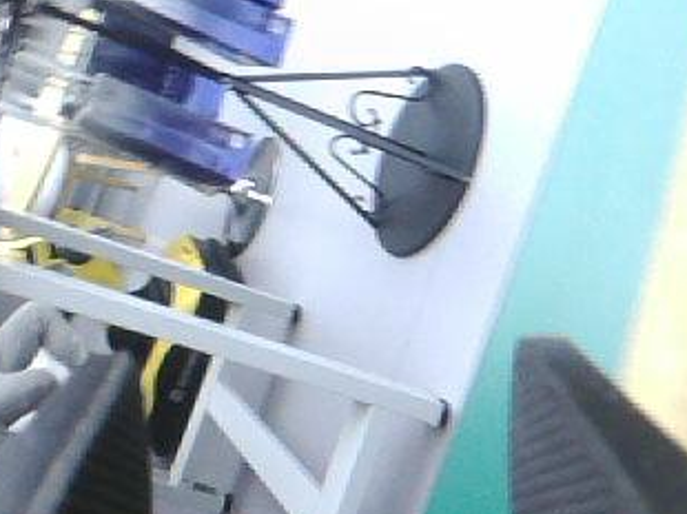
Q: From where this photo was taken, how far away is the point at (426, 264)?
A: 221.9cm
Q: From where this photo was taken, how far away is the point at (56, 437)?
A: 9.7cm
Q: From where this photo was taken, how far away is the point at (639, 200)?
A: 56.3cm
Q: From where this photo was taken, how far away is the point at (1, 266)?
A: 177.4cm
Q: From where this photo was taken, how far away is the point at (621, 204)?
A: 57.5cm
Q: From where this photo was taken, how far away is the point at (419, 324)?
A: 219.4cm
Q: Estimate the camera's range to the point at (610, 5).
A: 63.9cm
